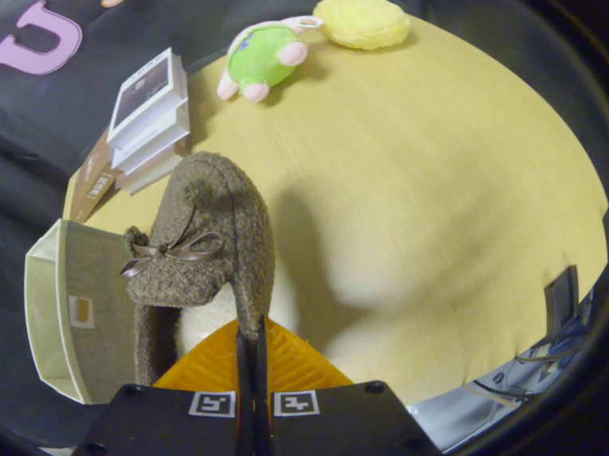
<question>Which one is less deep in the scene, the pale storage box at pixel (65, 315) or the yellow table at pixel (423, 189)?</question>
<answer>pale storage box</answer>
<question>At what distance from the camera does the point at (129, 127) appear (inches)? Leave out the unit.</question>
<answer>13.1</answer>
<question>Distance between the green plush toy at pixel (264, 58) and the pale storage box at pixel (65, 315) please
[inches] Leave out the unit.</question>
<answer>17.9</answer>
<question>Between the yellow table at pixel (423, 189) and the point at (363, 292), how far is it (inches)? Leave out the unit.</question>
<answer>5.8</answer>
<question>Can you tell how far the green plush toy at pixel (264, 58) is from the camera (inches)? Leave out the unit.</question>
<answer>11.6</answer>
